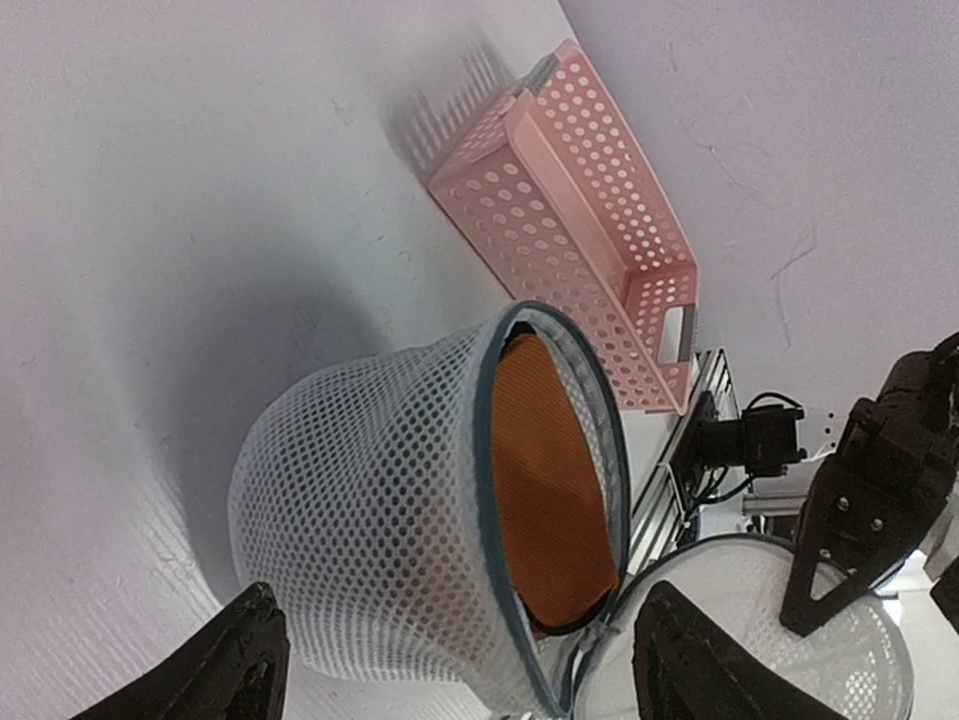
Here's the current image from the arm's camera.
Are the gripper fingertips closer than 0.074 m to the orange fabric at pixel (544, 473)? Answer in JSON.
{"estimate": false}
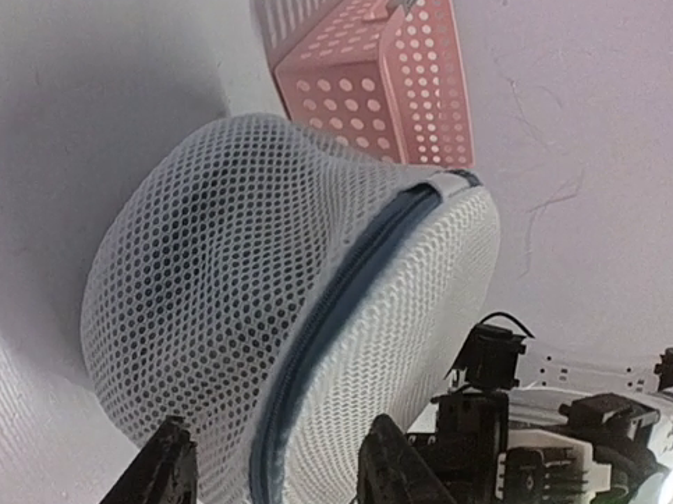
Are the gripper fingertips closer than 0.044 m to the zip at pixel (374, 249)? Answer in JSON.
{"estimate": false}
